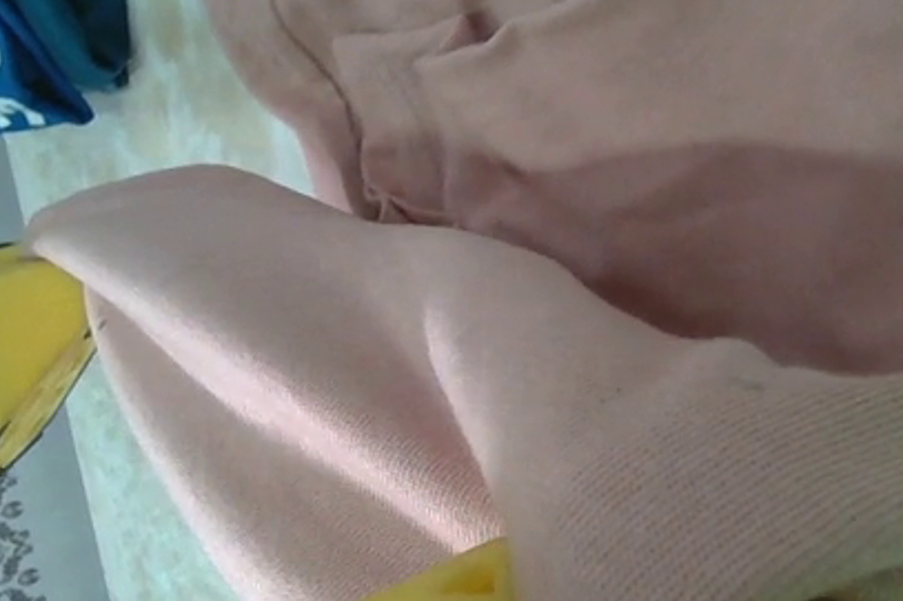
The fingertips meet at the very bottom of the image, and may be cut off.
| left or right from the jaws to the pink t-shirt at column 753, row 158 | right |
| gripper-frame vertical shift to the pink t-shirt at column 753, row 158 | up: 21 millimetres |
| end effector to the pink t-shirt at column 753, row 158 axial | 77 millimetres |
